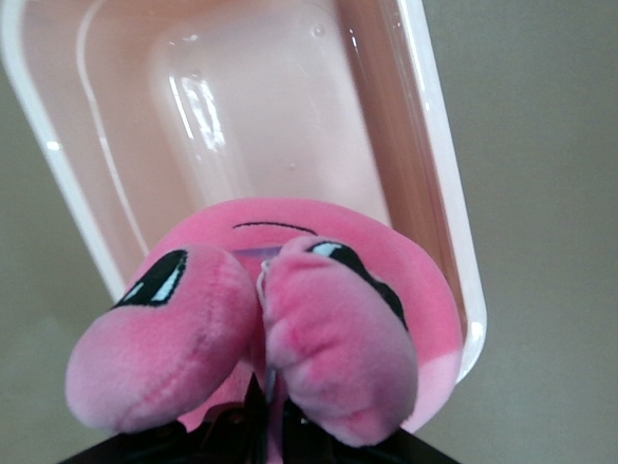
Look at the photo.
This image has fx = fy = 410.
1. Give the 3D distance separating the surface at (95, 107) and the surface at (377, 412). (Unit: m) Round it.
~0.29 meters
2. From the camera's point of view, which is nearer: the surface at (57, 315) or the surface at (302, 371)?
I'd say the surface at (302, 371).
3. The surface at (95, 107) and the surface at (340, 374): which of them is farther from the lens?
The surface at (95, 107) lies farther out.
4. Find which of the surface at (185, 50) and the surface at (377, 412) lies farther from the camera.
The surface at (185, 50) is deeper.
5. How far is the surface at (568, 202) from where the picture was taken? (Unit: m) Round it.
It's 0.36 meters away.
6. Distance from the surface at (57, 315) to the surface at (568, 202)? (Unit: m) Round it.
Around 0.54 meters.
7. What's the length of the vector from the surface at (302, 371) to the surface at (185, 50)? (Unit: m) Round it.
That's roughly 0.34 meters.
